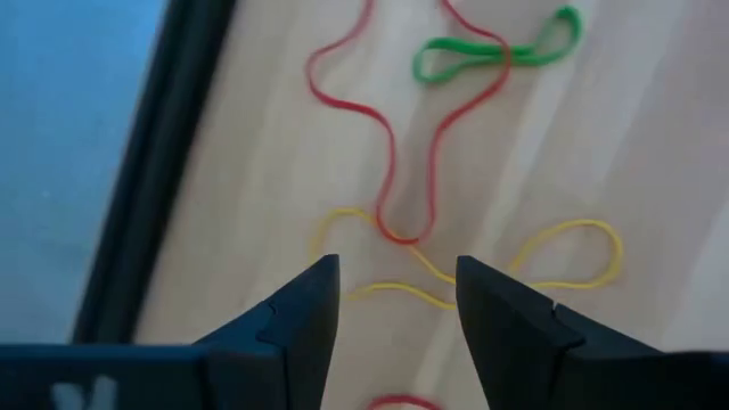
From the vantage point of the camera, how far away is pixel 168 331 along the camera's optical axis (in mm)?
194

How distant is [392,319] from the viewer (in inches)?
6.99

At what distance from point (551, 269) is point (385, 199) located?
0.268 feet

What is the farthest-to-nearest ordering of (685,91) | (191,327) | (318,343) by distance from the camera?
1. (191,327)
2. (685,91)
3. (318,343)

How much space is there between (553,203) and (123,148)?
0.701ft

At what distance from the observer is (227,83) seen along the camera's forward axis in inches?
7.10

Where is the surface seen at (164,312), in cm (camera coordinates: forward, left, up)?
(19.3, 10.7, -5.4)

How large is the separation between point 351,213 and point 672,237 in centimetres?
14.1

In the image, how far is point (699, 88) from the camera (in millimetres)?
152

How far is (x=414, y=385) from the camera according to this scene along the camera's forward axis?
0.178m

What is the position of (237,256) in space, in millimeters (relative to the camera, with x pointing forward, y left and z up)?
(186, 66, -24)

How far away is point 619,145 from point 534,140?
3.5cm

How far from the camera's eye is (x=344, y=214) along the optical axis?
6.98 inches

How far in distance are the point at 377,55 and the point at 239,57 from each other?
67mm

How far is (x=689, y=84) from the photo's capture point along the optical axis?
0.153 meters

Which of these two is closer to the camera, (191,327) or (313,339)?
(313,339)

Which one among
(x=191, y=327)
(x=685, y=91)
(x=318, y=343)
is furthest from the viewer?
(x=191, y=327)

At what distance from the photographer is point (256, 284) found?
0.608 ft

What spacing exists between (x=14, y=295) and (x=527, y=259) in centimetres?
27.7

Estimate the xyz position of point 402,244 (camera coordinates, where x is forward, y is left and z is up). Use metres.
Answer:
(0.174, -0.016, -0.016)

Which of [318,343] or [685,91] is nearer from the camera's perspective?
[318,343]

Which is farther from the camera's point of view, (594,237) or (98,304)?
(98,304)

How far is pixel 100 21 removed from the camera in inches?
7.42
